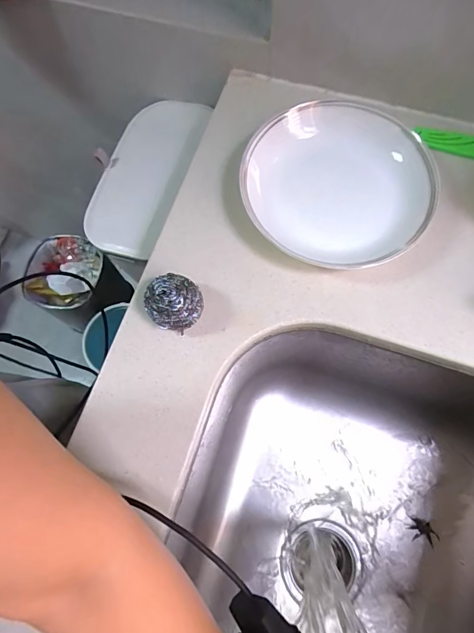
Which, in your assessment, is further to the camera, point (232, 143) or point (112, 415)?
point (232, 143)

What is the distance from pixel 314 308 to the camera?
0.379 m

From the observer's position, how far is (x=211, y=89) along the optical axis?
0.574m

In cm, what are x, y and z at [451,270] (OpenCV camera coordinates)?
(22.7, -4.8, 38.7)

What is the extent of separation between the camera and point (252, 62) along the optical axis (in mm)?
461

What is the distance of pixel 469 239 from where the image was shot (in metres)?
0.395

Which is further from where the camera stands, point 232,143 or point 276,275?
point 232,143

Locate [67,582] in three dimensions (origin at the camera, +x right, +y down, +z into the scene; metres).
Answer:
(-0.088, 0.138, 0.190)

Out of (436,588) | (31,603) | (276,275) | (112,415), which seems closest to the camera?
(31,603)

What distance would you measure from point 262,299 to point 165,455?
17.8 centimetres

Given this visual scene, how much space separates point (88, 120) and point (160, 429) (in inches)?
24.30

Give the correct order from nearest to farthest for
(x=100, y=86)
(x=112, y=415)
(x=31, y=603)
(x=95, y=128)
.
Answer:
1. (x=31, y=603)
2. (x=112, y=415)
3. (x=100, y=86)
4. (x=95, y=128)

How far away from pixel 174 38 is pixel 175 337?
1.267ft

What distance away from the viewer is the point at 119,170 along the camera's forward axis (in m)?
0.534

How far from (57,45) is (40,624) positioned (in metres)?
0.635

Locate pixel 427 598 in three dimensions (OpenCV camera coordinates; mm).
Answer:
(261, 386, 501)

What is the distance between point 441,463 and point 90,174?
924 millimetres

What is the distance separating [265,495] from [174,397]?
28.5cm

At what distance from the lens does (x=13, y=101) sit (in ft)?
2.241

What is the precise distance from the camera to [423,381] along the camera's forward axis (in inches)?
17.04

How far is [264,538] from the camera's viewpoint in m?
0.530

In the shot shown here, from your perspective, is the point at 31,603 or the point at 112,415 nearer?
the point at 31,603

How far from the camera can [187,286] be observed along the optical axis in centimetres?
34.9
